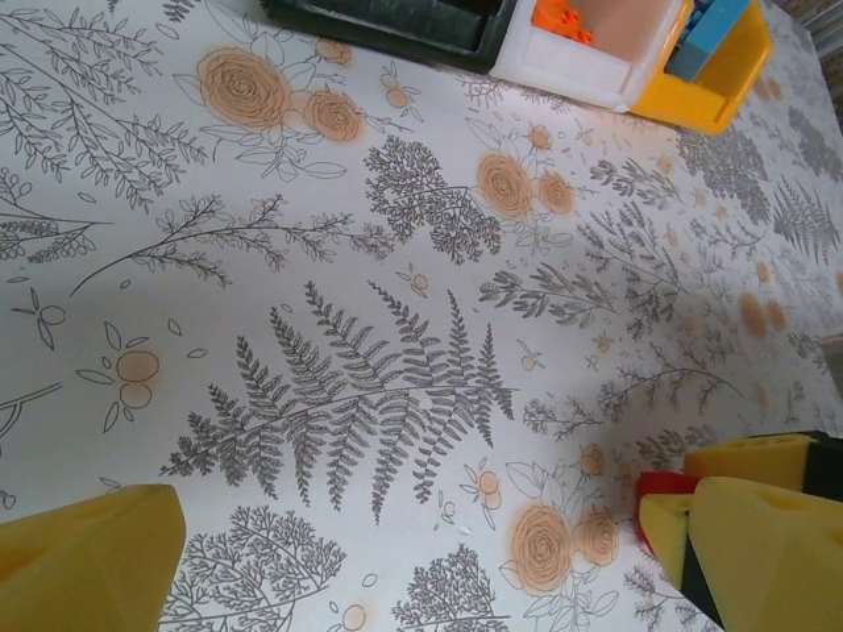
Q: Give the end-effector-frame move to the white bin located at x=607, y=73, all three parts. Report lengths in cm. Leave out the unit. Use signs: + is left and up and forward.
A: (-11.0, +7.0, +28.1)
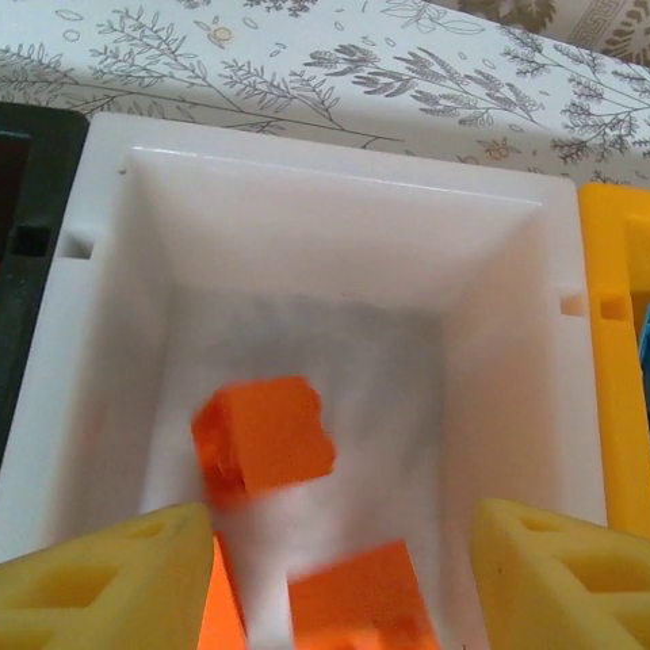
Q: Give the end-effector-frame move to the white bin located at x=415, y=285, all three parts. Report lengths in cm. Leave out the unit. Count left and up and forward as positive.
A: (-2.6, +0.8, +9.8)
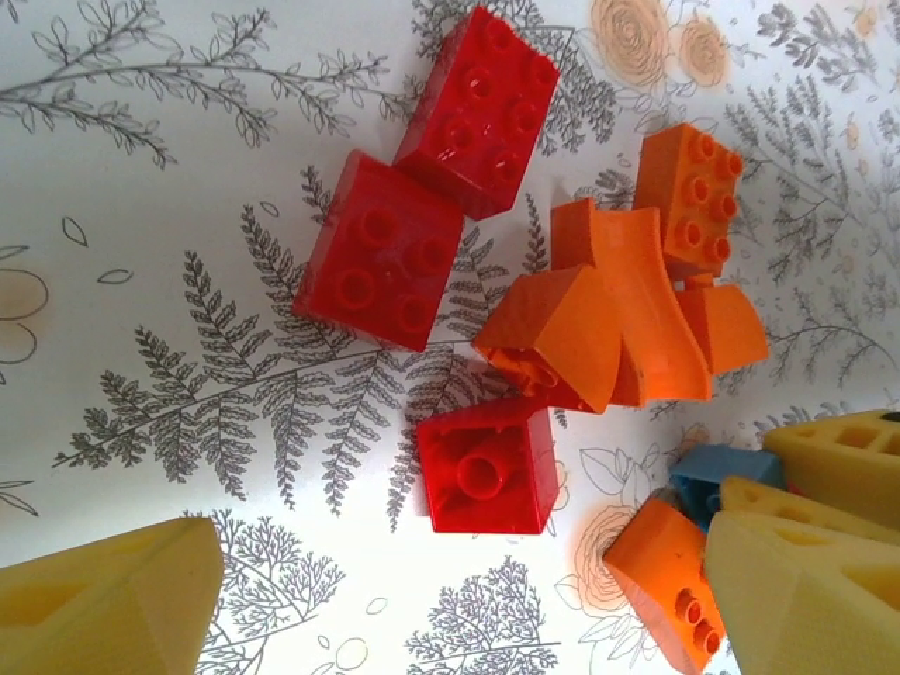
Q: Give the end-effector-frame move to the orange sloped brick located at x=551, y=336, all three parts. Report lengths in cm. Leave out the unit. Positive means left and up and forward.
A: (-2.4, +0.9, +6.1)
